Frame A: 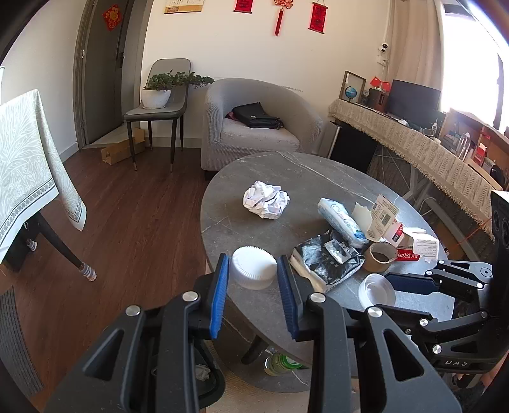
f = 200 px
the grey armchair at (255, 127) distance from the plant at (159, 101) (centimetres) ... 70
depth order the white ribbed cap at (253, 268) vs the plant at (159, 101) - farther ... plant
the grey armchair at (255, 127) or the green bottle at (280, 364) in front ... green bottle
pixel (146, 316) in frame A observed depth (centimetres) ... 7
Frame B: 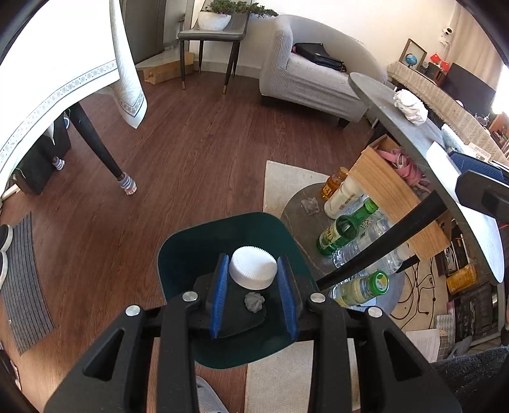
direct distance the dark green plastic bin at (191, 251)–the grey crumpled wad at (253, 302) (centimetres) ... 24
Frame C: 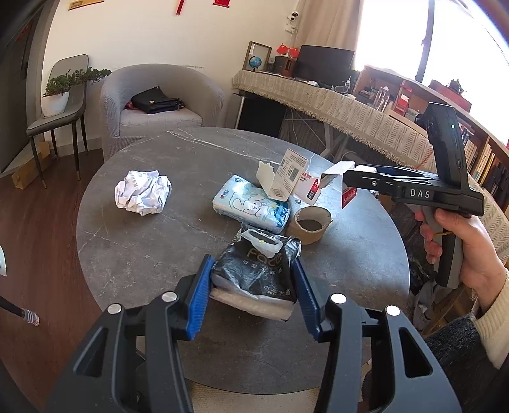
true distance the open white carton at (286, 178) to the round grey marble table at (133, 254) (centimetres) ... 18
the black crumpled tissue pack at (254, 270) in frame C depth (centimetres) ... 11
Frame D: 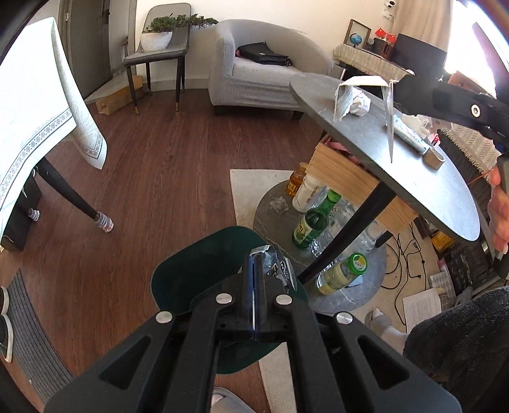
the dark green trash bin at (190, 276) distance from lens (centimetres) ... 40
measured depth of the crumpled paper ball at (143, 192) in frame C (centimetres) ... 16
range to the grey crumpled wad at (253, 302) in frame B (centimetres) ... 48
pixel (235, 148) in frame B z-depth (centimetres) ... 84
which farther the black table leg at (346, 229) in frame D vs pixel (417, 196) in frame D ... black table leg at (346, 229) in frame D
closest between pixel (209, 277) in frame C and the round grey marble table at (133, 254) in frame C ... pixel (209, 277) in frame C
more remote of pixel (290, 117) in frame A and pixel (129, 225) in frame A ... pixel (290, 117) in frame A
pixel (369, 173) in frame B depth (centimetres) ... 31
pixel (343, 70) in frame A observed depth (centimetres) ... 128
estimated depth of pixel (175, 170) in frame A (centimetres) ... 132
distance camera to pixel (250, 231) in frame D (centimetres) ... 36
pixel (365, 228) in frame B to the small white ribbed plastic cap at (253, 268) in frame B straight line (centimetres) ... 36
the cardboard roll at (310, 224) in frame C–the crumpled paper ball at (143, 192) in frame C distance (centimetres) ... 18
